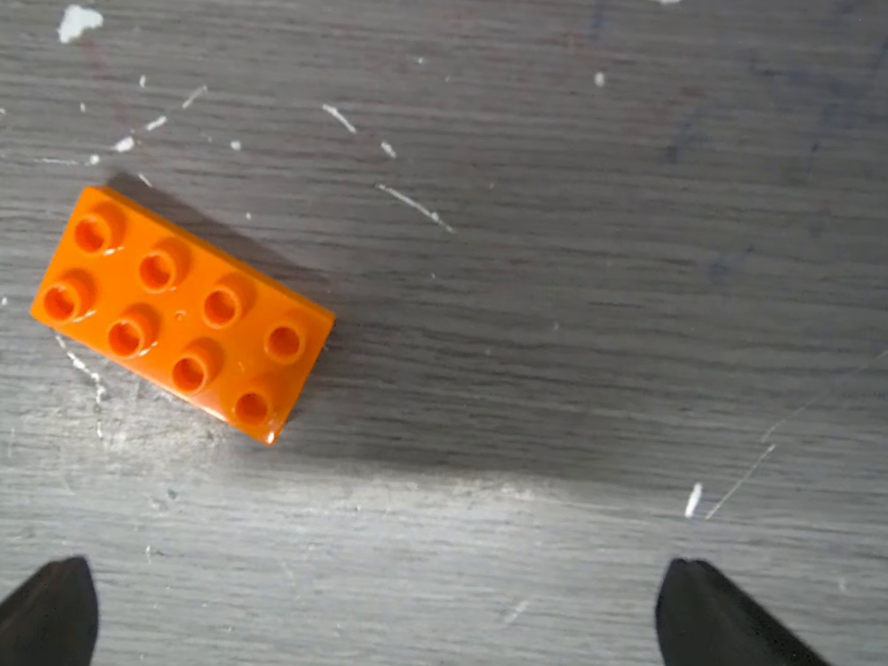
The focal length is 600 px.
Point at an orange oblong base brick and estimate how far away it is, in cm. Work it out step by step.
Location: (155, 299)
Opposite edges: (59, 247), (306, 380)
Apparent size = √((306 − 59)² + (380 − 247)²) = 281 px
True size ≈ 6.1 cm
Depth = focal length × true size ÷ apparent size = 600 × 6.1 ÷ 281 = 13.0 cm
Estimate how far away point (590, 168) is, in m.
0.139
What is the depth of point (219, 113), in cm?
14.0
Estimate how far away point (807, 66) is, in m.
0.136
